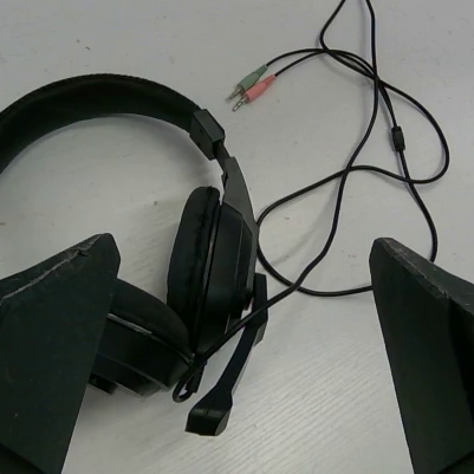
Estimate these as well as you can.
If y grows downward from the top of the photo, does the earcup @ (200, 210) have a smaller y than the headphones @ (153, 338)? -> yes
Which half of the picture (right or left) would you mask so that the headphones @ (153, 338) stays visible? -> right
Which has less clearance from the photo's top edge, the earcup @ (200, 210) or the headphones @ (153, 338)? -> the earcup
